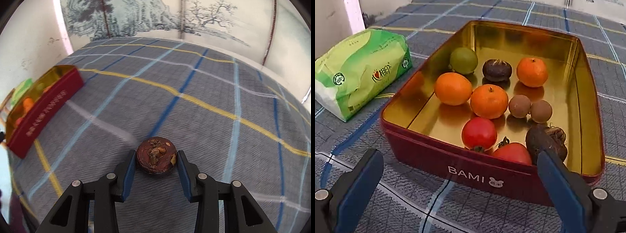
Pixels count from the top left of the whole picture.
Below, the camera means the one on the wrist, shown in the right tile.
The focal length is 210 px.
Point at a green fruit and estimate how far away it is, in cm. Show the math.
Pixel: (463, 60)
Edges: (450, 55), (477, 66)
Apparent size = sqrt((477 - 450)^2 + (66 - 55)^2) = 29 px
Real size ≈ 3.7 cm
Distance = focal length * real size / apparent size = 210 * 3.7 / 29 = 26.8 cm
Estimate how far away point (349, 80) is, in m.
0.218
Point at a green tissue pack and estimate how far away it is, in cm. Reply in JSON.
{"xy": [358, 71], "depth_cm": 22.2}
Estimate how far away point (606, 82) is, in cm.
26.2
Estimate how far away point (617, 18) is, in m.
0.641
